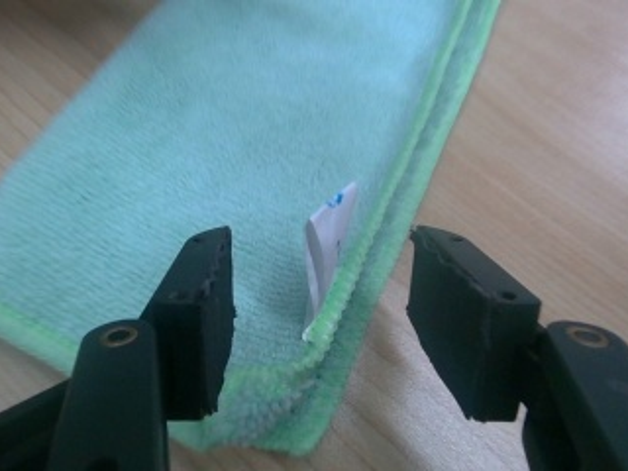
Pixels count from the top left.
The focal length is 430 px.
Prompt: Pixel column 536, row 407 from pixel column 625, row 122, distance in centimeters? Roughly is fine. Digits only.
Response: 15

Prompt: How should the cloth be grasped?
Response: Pinch it firmly by an edge or corner.

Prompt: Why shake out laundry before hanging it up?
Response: To reduce wrinkles and help it dry.

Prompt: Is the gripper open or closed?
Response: It's open.

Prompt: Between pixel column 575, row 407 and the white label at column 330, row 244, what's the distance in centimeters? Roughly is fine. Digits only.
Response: 7

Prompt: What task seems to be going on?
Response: The robot seems to be folding or unfolding a cloth on a table.

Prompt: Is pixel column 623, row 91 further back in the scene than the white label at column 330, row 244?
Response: Yep.

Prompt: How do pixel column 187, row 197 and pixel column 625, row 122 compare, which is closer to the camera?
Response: pixel column 187, row 197

